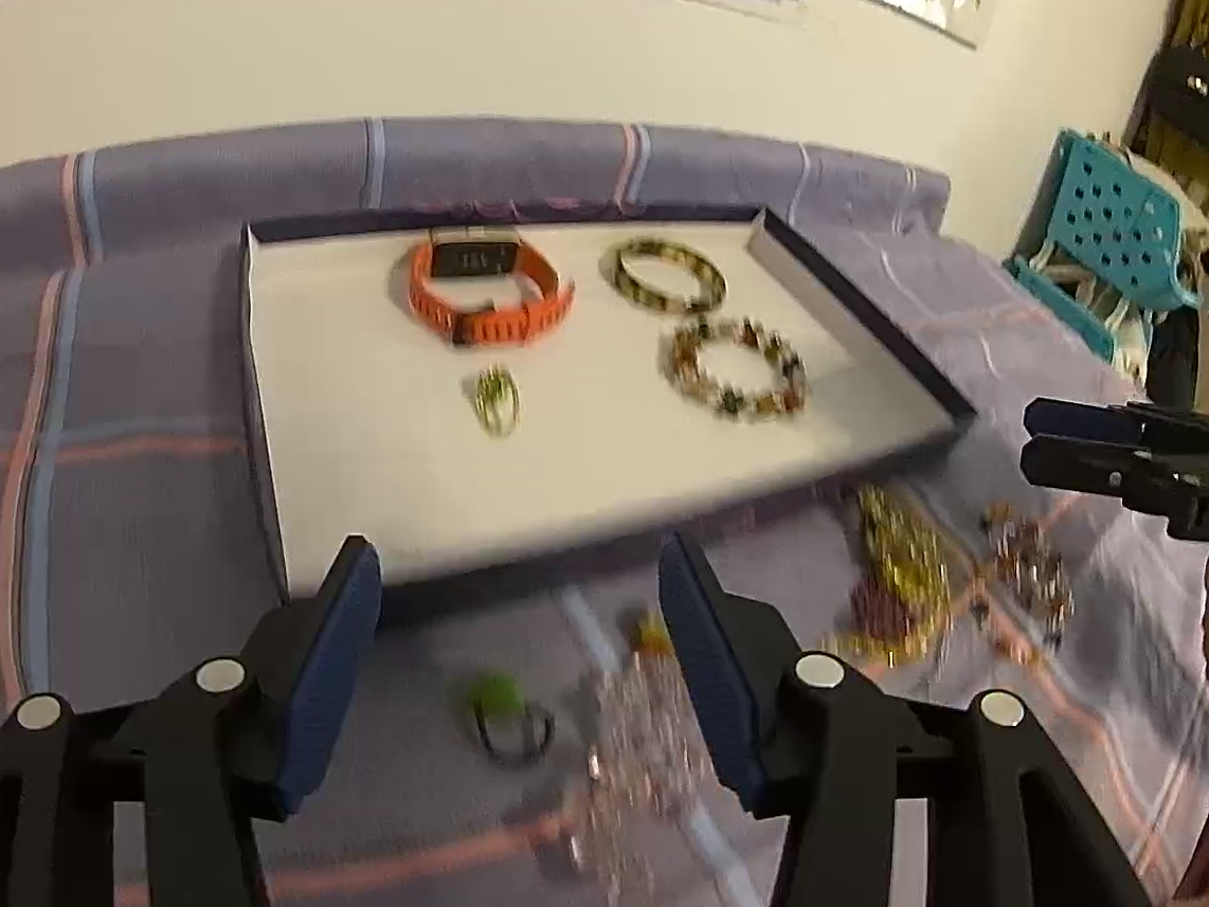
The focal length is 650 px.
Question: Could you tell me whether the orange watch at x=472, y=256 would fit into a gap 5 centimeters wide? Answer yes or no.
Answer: No

